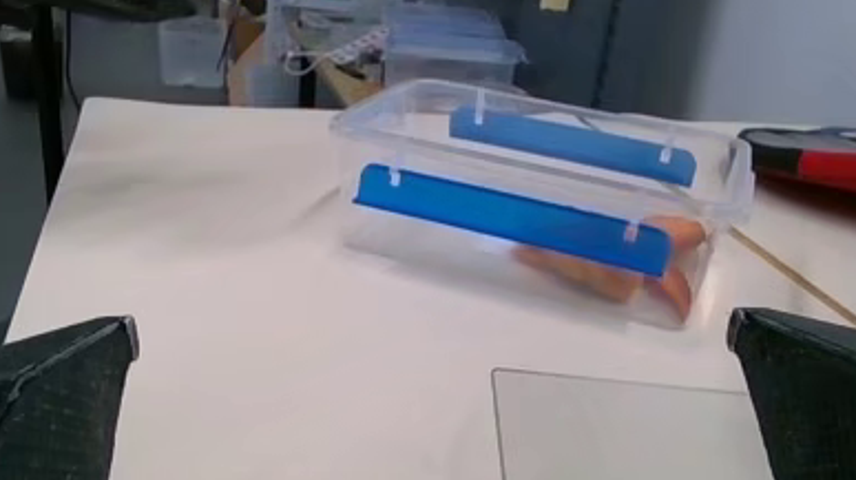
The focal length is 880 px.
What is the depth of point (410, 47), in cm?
115.9
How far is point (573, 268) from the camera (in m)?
0.423
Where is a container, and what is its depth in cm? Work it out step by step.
Position in the image: (587, 211)
Edges: (343, 166), (720, 233)
Size in pixels = sqrt((720 - 343)**2 + (233 - 166)**2) = 383 px
Physical size ~ 17.9 cm
Depth = focal length * physical size / size in pixels = 880 * 17.9 / 383 = 41.1 cm
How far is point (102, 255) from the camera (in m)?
0.418
